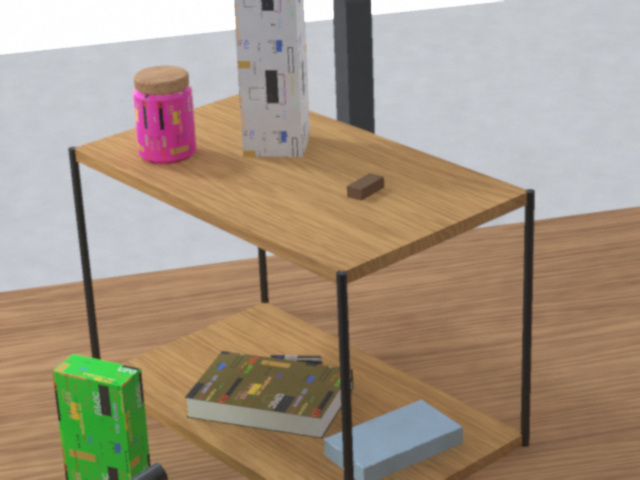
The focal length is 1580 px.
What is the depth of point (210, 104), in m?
1.991
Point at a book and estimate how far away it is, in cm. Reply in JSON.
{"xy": [268, 394], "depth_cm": 188.7}
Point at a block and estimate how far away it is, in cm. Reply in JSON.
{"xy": [365, 186], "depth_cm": 170.2}
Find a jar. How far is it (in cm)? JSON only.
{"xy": [164, 115], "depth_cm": 178.4}
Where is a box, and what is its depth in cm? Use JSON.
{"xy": [396, 440], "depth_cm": 179.4}
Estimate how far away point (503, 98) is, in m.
5.303
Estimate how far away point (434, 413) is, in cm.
184.4
